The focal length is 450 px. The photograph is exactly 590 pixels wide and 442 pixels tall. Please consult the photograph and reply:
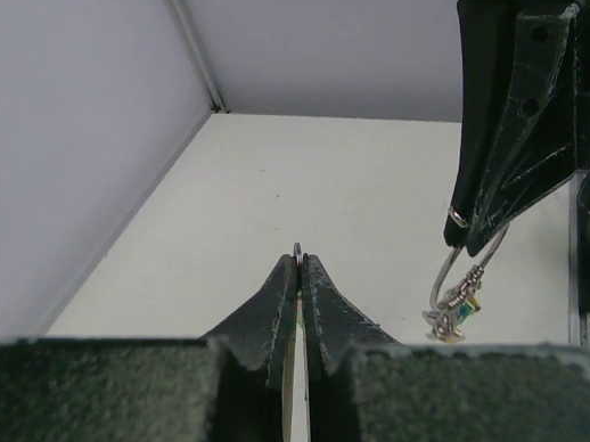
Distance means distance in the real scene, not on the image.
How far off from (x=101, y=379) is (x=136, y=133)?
2.870ft

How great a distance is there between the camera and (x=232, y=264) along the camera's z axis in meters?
0.690

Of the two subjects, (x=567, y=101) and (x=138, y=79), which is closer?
(x=567, y=101)

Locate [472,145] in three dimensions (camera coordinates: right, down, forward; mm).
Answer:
(93, -40, 231)

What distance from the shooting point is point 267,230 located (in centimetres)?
72.0

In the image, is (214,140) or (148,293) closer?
(148,293)

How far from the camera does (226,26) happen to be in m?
0.887

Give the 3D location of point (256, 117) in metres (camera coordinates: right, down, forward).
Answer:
(-0.081, -0.218, 0.942)

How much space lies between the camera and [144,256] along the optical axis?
0.748 m

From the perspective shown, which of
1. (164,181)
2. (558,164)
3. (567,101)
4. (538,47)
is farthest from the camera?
(164,181)

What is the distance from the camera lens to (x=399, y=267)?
0.617 meters

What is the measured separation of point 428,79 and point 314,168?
26.7cm

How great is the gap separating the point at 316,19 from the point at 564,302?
0.610 m

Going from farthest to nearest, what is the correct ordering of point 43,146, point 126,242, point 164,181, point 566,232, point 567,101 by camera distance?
point 164,181, point 126,242, point 43,146, point 566,232, point 567,101

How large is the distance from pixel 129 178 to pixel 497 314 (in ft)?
2.173

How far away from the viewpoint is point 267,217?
29.20 inches

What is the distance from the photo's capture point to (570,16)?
0.181 metres

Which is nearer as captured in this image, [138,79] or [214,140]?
[138,79]

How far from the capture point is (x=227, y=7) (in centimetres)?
85.2

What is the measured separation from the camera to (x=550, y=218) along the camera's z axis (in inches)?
23.98

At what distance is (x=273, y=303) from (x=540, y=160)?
0.650 feet

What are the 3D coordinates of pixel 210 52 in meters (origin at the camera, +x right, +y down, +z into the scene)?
(-0.183, -0.362, 0.953)

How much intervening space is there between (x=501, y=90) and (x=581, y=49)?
37 millimetres
